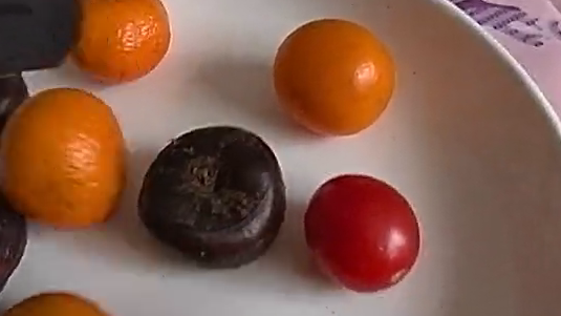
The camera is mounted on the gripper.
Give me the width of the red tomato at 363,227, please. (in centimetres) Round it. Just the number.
3
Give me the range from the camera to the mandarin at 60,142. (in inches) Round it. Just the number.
6
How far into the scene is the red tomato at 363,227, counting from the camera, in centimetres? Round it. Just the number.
16
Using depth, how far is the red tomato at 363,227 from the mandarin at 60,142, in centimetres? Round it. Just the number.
8
